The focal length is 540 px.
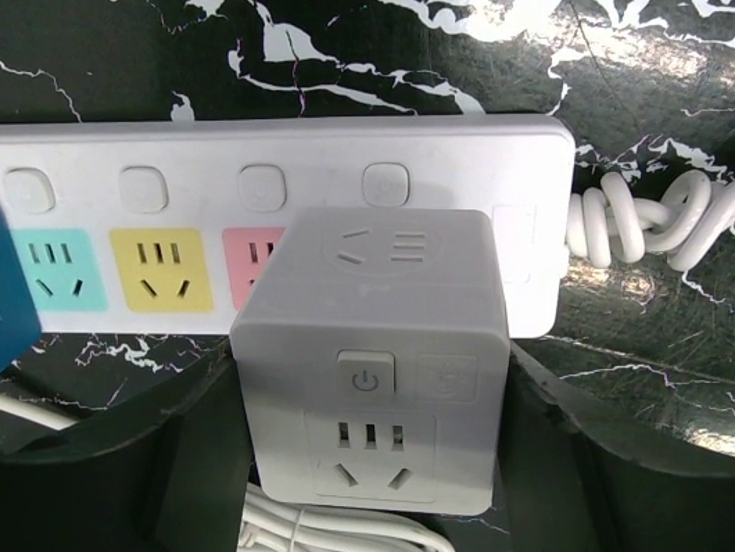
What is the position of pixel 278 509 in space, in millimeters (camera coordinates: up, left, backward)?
(-116, 44, -268)

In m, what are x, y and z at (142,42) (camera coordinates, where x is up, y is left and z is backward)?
(0.084, 0.081, -0.196)

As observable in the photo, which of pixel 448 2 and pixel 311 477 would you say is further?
pixel 448 2

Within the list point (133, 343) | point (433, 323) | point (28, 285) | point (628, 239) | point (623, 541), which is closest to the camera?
point (623, 541)

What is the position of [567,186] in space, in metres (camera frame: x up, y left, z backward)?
(0.030, -0.066, -0.177)

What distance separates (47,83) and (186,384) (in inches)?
6.48

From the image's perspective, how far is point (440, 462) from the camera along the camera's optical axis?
0.409ft

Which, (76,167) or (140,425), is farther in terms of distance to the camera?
(76,167)

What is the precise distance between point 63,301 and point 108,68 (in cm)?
9.0

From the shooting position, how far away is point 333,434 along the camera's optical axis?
124mm

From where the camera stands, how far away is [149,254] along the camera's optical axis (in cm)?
19.9

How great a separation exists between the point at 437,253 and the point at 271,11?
0.114 metres

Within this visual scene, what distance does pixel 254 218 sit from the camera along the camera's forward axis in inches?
7.44

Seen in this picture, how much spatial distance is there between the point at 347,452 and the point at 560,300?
5.29 inches

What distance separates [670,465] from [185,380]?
0.082 m

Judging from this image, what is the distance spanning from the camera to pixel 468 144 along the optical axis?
0.565ft

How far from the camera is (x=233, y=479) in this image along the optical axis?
0.115 m

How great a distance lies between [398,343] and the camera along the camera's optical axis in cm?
11.1

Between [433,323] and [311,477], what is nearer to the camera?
[433,323]

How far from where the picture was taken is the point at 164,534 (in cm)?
7.9

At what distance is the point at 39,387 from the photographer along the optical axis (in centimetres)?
27.1

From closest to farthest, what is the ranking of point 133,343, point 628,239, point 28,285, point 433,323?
1. point 433,323
2. point 628,239
3. point 28,285
4. point 133,343

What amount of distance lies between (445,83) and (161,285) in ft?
0.419
